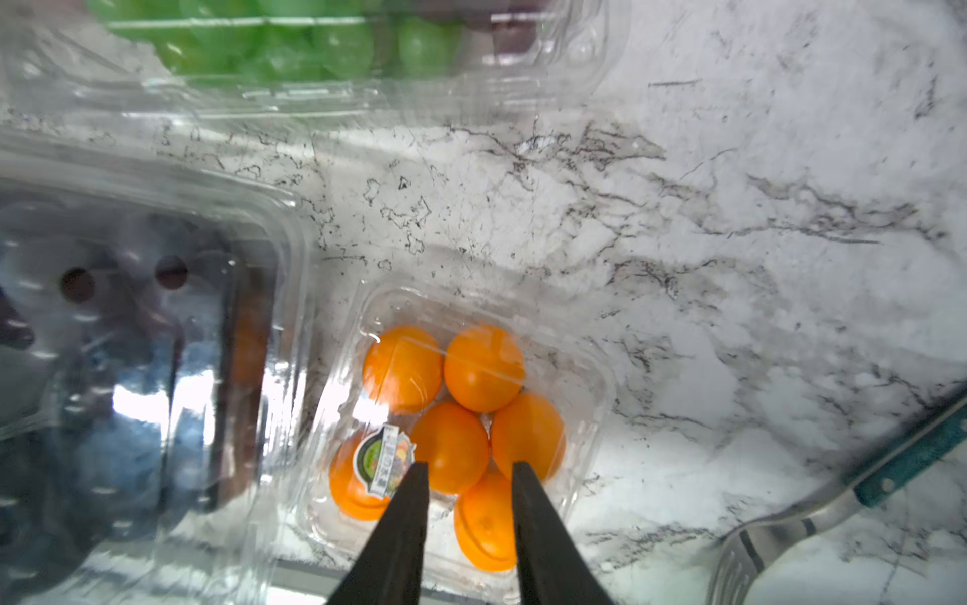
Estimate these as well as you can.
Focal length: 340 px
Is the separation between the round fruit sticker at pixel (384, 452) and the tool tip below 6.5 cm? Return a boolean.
True
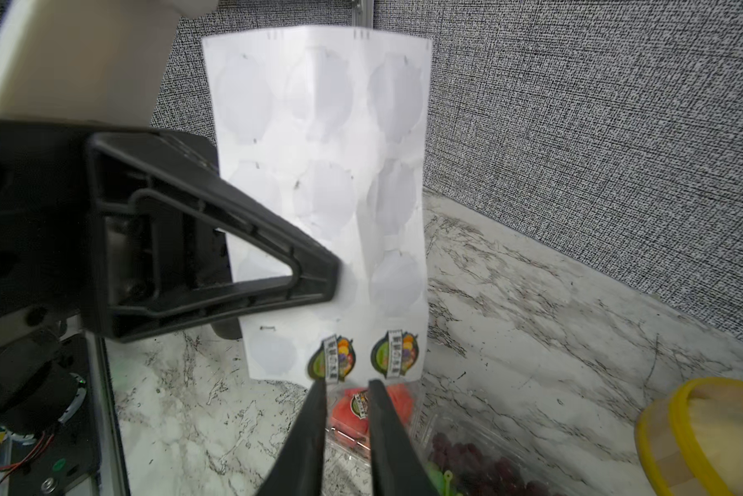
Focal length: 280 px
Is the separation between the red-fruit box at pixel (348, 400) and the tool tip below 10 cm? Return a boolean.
False
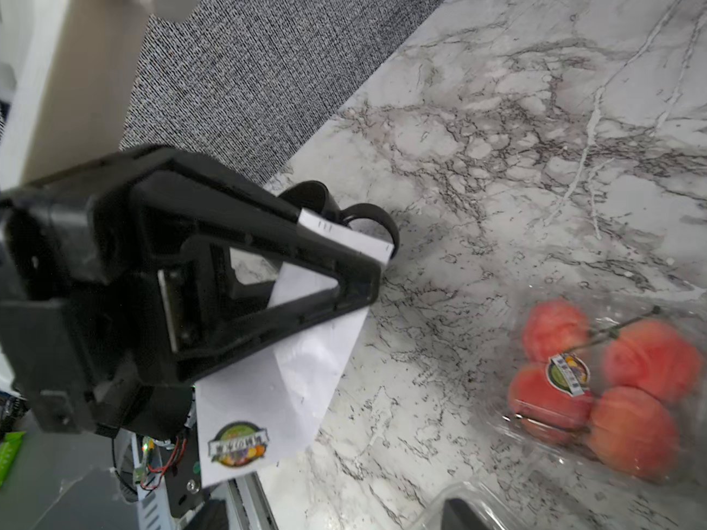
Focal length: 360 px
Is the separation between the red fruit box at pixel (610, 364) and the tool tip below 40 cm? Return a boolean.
True
